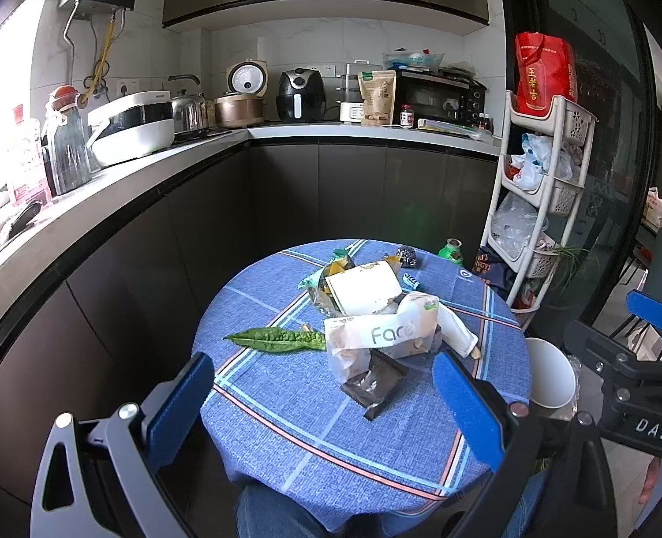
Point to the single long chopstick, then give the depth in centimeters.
no single long chopstick visible

Where in the image do you see a round worktop, and how far from the camera (in centimeters)?
<280, 424>, 28 centimeters

